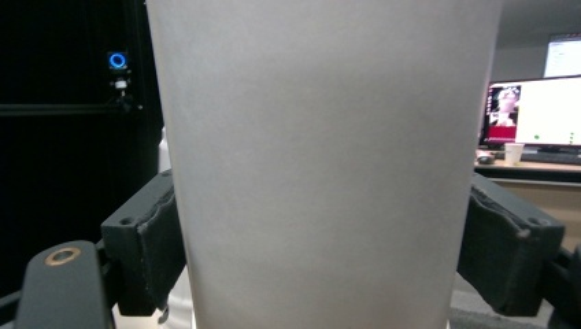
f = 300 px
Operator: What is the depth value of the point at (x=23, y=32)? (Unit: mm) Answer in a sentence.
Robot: The depth of the point at (x=23, y=32) is 1030 mm.
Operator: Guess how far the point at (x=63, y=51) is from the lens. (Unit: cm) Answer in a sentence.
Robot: Looking through the camera, the point at (x=63, y=51) is about 114.9 cm away.
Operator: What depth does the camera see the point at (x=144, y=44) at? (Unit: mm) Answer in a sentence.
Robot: The z-distance from the camera to the point at (x=144, y=44) is 1357 mm.
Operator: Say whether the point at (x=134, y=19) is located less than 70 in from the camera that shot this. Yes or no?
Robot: Yes
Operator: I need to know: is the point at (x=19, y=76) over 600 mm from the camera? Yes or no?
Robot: Yes
